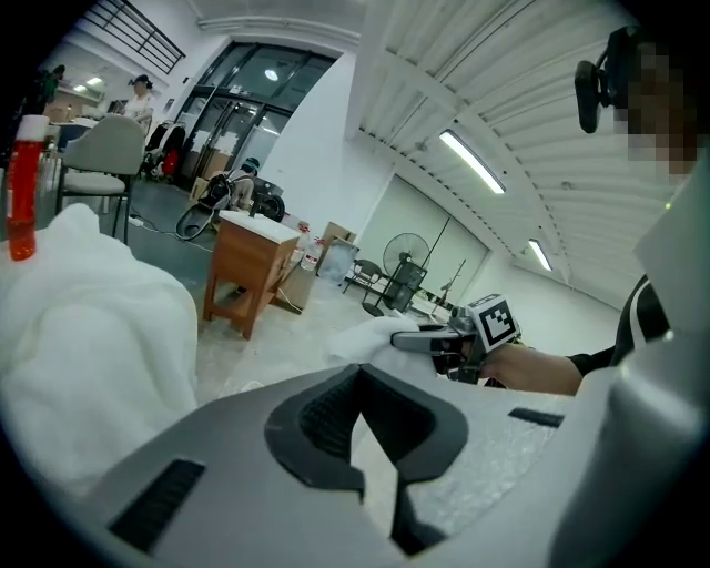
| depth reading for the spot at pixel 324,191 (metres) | 3.0 |
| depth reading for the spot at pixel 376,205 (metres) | 3.2 |
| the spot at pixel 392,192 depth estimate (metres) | 3.3 |
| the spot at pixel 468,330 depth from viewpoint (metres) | 0.2 |
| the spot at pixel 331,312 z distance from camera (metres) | 2.1 |
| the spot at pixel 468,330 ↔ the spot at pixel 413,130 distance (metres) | 3.1 |
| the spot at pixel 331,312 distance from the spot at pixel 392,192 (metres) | 2.8 |
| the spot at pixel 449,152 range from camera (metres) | 2.1 |
